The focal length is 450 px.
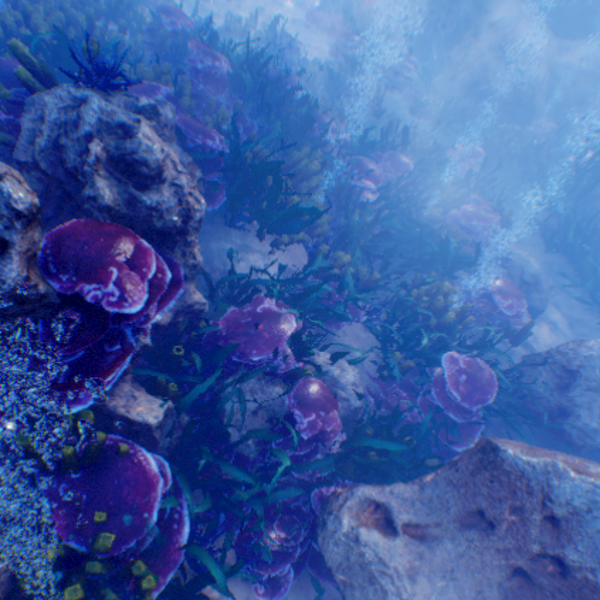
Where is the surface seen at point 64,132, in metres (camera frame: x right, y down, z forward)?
(-2.08, -1.44, 4.14)

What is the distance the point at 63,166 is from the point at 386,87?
15.4 m

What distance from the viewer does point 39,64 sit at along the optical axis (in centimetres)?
538

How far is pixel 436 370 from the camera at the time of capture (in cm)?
754

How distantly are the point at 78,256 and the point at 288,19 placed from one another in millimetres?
19812

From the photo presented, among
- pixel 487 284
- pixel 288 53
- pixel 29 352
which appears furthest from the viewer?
pixel 288 53

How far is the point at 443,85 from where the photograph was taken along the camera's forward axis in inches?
688

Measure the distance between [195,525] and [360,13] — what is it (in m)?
19.5

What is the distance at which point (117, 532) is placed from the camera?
3547 millimetres

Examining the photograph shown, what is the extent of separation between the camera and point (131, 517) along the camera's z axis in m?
3.62

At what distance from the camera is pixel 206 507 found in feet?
15.4

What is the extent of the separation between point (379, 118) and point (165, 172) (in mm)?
12298

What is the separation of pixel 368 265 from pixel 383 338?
184 cm

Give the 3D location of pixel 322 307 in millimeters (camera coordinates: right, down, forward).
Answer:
(346, 159, 7230)

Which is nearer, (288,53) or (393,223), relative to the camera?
(393,223)

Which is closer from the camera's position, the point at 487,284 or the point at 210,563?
the point at 210,563

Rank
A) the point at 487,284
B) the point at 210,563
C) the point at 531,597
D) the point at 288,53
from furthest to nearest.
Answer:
the point at 288,53 > the point at 487,284 > the point at 531,597 > the point at 210,563

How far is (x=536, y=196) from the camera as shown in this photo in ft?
45.9

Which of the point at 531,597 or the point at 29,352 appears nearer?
the point at 29,352

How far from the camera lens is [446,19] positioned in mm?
17998

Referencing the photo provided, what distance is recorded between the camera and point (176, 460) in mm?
4782

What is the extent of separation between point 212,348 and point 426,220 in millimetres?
6761

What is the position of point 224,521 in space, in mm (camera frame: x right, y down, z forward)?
(-854, 2519, 4828)
